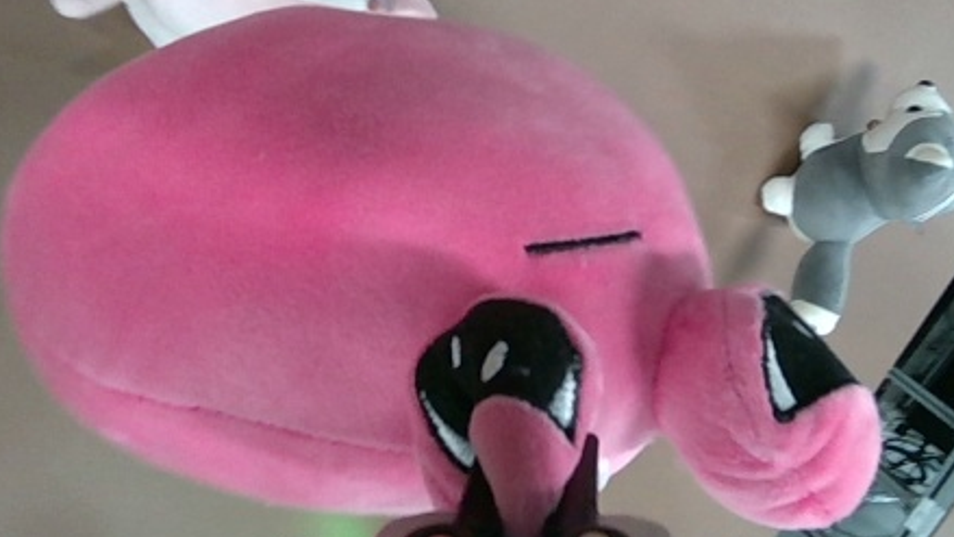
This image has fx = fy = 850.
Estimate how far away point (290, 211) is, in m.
0.178
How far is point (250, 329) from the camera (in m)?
0.174
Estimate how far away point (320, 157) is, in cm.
18.2
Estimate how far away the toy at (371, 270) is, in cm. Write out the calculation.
True size: about 19.6 cm
Edge pixels: (62, 111), (842, 514)
Size in the image = sqrt((842 - 62)^2 + (514 - 111)^2) = 878 px
Distance = focal length * true size / size in the image = 850 * 19.6 / 878 = 19.0 cm
